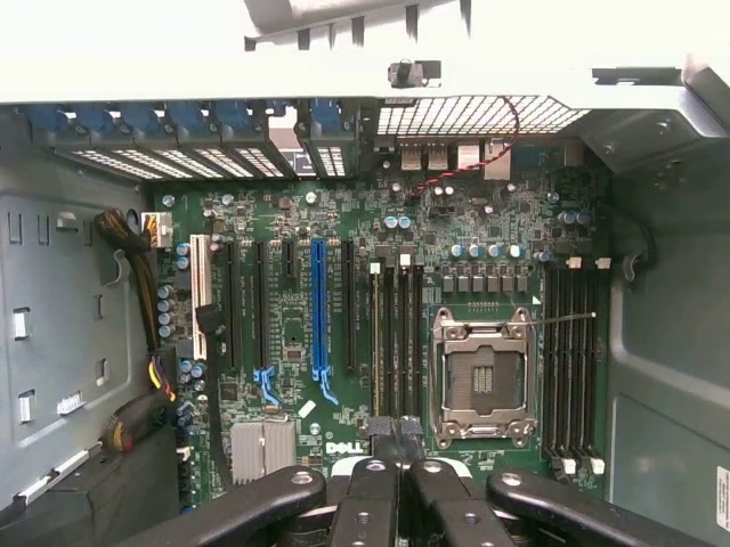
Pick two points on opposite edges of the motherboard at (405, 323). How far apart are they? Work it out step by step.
Real span ~ 32.0 cm
Opposite edges: (160, 329), (606, 319)
Span in pixels = sqrt((606 - 160)**2 + (329 - 319)**2) = 446 px
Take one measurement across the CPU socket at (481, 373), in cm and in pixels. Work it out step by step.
Real span ~ 8.6 cm
Opposite edges: (481, 321), (483, 438)
Span in pixels = sqrt((483 - 481)**2 + (438 - 321)**2) = 117 px
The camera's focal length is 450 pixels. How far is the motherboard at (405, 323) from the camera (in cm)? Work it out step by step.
Distance from the camera = focal length * real span / span in pixels = 450 * 32.0 / 446 = 32.3 cm
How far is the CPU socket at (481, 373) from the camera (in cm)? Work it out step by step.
Distance from the camera = focal length * real span / span in pixels = 450 * 8.6 / 117 = 33.1 cm
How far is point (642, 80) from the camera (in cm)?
18.6
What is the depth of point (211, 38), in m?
0.327
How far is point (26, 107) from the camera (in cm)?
19.5
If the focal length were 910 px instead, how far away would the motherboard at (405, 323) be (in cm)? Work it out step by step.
Distance from the camera = focal length * real span / span in pixels = 910 * 32.0 / 446 = 65.3 cm
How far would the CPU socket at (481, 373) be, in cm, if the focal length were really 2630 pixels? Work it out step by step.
Distance from the camera = focal length * real span / span in pixels = 2630 * 8.6 / 117 = 193.3 cm
